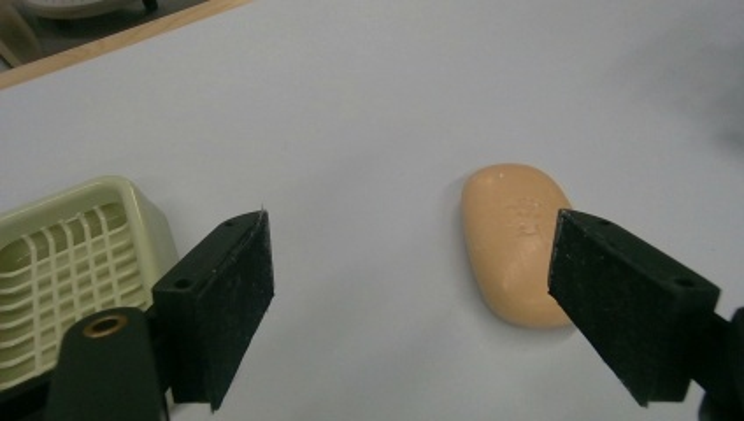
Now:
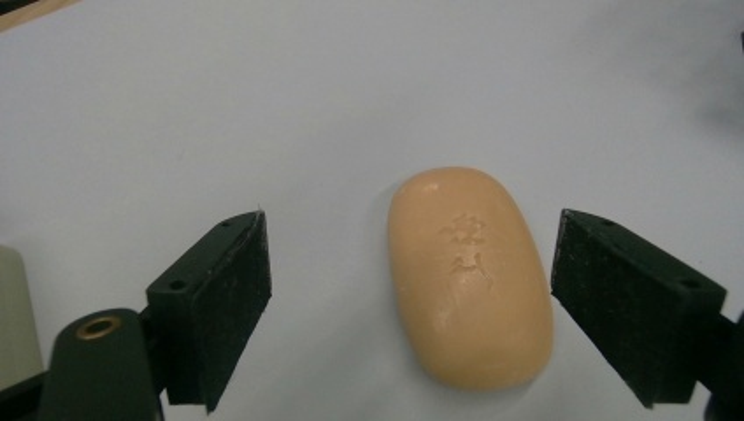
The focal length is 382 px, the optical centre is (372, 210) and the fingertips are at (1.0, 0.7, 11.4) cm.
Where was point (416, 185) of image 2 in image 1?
[485, 174]
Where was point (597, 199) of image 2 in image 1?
[628, 198]
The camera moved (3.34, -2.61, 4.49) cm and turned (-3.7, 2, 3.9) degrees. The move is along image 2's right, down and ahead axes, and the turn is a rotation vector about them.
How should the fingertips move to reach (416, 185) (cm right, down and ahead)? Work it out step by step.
In image 1: (485, 174)
Lens distortion: small
Corrected for the turn = (485, 174) rotated by (3.7, -2, -3.9) degrees = (468, 142)
Parallax in x = 468 - 416 = 52 px
Pixels from centre = 468 - 372 = 96 px
Depth = (focal length * move right - pixels from centre * move ahead) / parallax = (382 * 3.34 - 96 * 4.49) / 52 = (1275.88 - 431.04) / 52 = 844.84 / 52 = 16.2 cm
Right of the camera = (x - centre x) * depth / focal length = (416 - 372) * 16.2 / 382 = 1.9 cm
Down from the camera = (y - centre y) * depth / focal length = (185 - 210) * 16.2 / 382 = -1.1 cm
Offset = (right, down, depth) - fingertips = (1.9, -1.1, 16.2) - (1.0, 0.7, 11.4) = (0.9, -1.8, 4.8) cm
Between the fingers? no
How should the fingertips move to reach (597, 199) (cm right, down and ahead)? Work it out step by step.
In image 1: (628, 198)
Lens distortion: small
Corrected for the turn = (628, 198) rotated by (3.7, -2, -3.9) degrees = (608, 157)
Parallax in y = 157 - 199 = -42 px
Pixels from centre = 157 - 210 = -53 px
Depth = (focal length * move down - pixels from centre * move ahead) / parallax = (382 * (-2.61) - (-53) * 4.49) / (-42) = (-997.02 - (-237.97)) / (-42) = -759.05 / (-42) = 18.1 cm
Right of the camera ≈ 10.8 cm
Down from the camera ≈ -0.6 cm
Offset = (right, down, depth) - fingertips = (10.8, -0.6, 18.1) - (1.0, 0.7, 11.4) = (9.8, -1.3, 6.7) cm
Between the fingers? no
